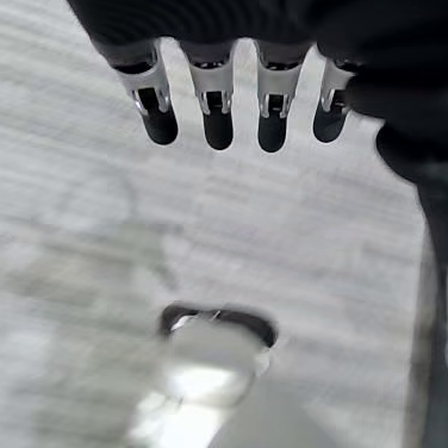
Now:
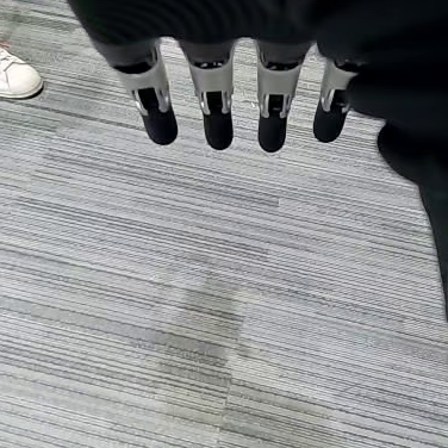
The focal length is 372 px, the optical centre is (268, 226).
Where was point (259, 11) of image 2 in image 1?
on the gripper
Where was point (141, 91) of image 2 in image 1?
on the gripper
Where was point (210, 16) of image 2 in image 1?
on the gripper
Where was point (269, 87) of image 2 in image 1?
on the gripper
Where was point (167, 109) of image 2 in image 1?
on the gripper
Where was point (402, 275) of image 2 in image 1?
hidden
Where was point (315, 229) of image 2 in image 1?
hidden
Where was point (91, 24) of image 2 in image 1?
on the gripper
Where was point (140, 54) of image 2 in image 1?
on the gripper
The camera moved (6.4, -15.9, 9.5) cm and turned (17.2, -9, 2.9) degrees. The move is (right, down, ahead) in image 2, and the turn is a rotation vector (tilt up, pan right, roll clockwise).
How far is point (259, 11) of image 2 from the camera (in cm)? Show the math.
Match in image 1: it moves with the camera, so can't triangulate
Estimated depth ≈ 6.7 cm
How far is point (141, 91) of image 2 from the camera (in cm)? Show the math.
Match in image 1: it moves with the camera, so can't triangulate
Estimated depth ≈ 14.3 cm
